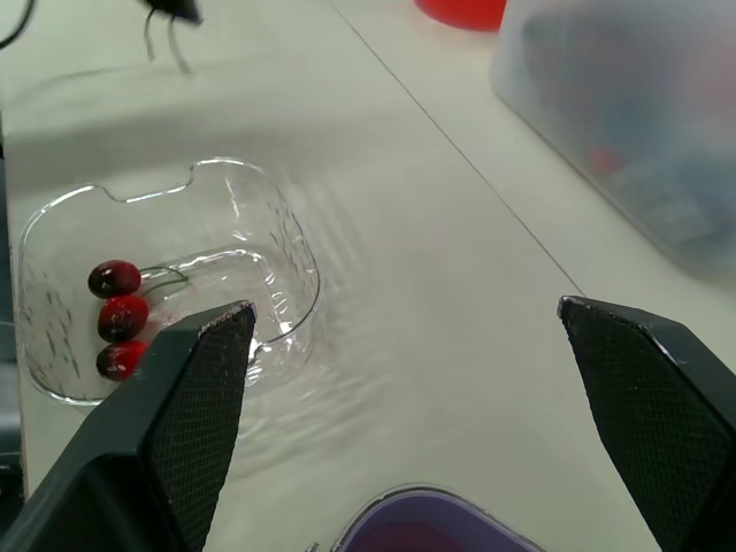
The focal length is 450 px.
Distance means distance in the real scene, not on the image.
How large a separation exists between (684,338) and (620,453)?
0.024m

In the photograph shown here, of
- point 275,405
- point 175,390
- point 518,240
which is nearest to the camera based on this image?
point 175,390

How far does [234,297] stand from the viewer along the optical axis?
33.0 centimetres

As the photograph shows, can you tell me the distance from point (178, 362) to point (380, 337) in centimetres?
25.6

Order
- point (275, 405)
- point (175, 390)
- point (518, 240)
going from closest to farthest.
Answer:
point (175, 390) < point (275, 405) < point (518, 240)

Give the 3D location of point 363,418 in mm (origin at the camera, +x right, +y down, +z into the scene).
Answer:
(-3, 90, 285)

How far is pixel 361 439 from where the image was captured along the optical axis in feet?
0.908

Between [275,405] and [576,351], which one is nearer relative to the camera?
[576,351]

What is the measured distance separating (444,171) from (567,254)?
0.136 m

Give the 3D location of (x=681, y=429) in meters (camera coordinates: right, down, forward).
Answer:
(0.045, 0.022, 0.064)

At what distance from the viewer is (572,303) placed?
0.097 meters

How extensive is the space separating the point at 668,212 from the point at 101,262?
457 mm

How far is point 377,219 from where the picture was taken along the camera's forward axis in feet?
1.265

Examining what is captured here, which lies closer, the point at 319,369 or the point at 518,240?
the point at 319,369

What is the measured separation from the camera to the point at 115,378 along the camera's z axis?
0.269m

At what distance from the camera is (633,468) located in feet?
0.246

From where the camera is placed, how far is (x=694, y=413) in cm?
6.2

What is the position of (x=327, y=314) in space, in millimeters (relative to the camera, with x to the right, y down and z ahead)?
(-29, 28, 324)

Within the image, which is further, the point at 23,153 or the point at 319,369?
the point at 23,153

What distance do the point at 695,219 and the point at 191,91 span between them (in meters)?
0.482

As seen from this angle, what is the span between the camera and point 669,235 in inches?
14.90

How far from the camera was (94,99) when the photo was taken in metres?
0.444

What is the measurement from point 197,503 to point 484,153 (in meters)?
0.439
